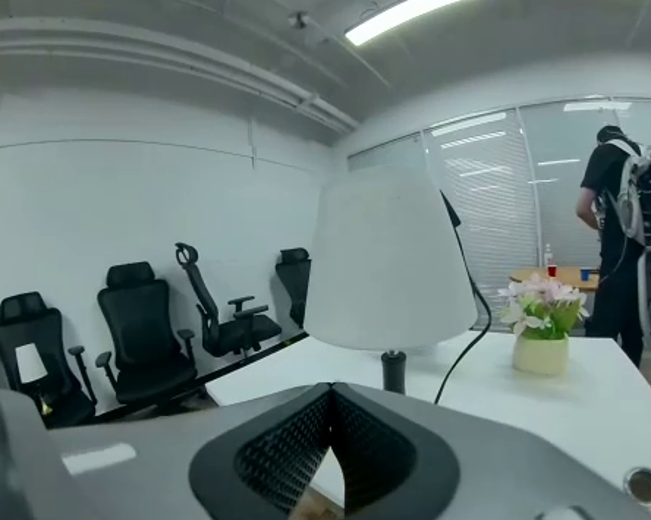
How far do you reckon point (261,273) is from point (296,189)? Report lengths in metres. approx. 1.08 m
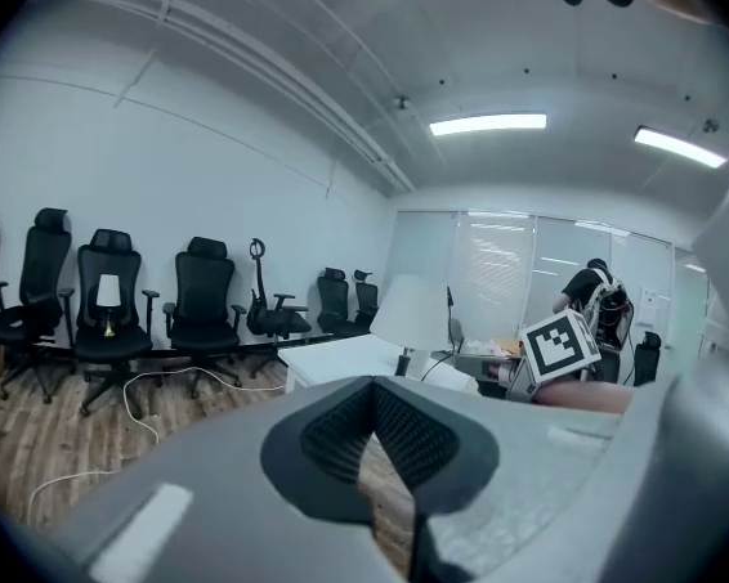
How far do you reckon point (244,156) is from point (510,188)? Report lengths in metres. approx. 3.18 m
